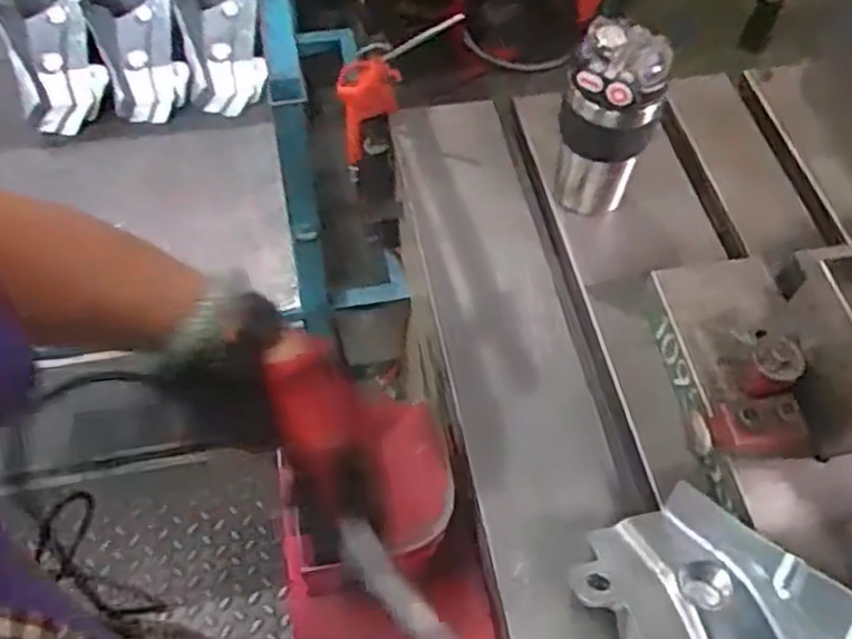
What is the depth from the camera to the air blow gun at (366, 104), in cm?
84.3
